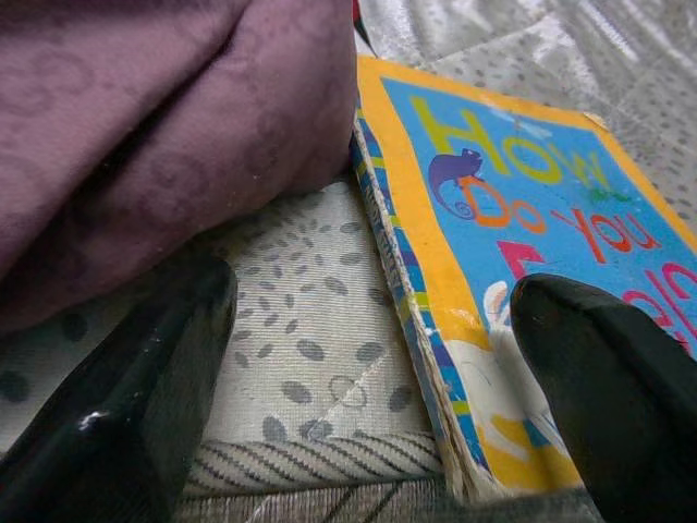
the book near (x=479, y=256) distance from lens: 138 mm
line length point (x=228, y=312) to the book near (x=479, y=256): 80 mm
nearer of point (x=662, y=234) and point (x=467, y=495): Point (x=467, y=495)
farther-by point (x=621, y=33) vs point (x=77, y=143): 302 mm
more remote of point (x=228, y=312) and point (x=425, y=132): Point (x=425, y=132)
point (x=176, y=43) camera range: 79 mm
